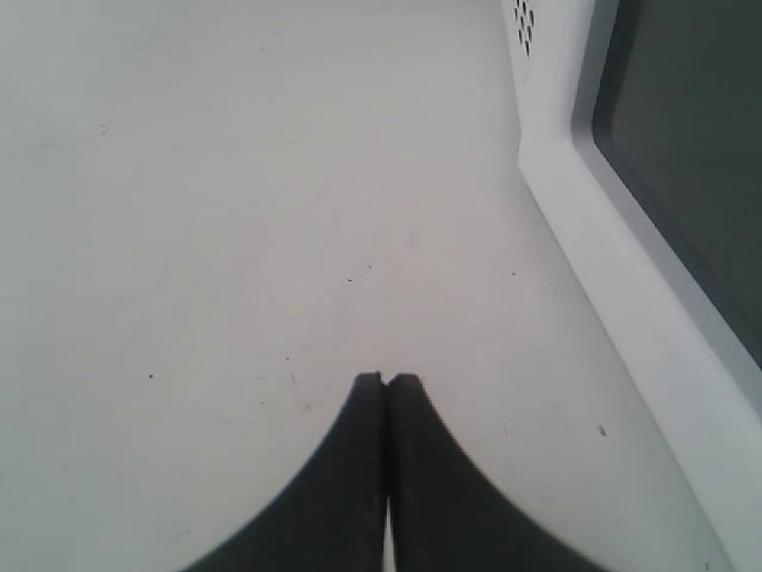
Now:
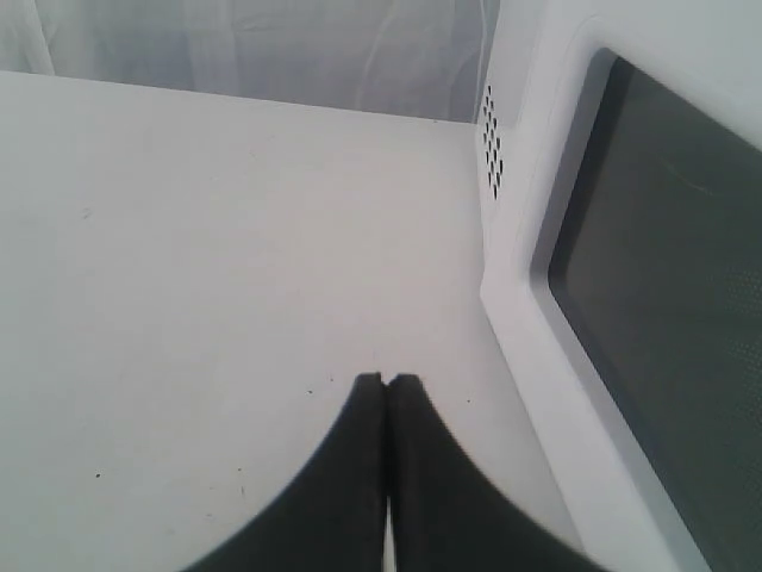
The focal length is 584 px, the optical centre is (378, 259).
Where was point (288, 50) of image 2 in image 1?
out of view
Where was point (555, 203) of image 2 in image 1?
[598, 43]
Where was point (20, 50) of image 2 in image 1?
out of view
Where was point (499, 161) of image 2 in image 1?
[529, 12]
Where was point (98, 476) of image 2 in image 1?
[149, 377]
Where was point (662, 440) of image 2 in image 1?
[731, 284]
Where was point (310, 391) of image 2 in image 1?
[349, 280]
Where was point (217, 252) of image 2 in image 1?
[238, 153]
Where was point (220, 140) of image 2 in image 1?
[228, 38]
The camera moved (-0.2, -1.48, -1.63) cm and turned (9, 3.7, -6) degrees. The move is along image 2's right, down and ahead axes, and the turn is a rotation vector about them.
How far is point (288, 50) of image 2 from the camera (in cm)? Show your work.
Same point in image 1: out of view, so can't triangulate
Estimated depth ≈ 78.1 cm
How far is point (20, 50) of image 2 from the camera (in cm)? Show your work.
Same point in image 1: out of view, so can't triangulate
Estimated depth ≈ 82.9 cm
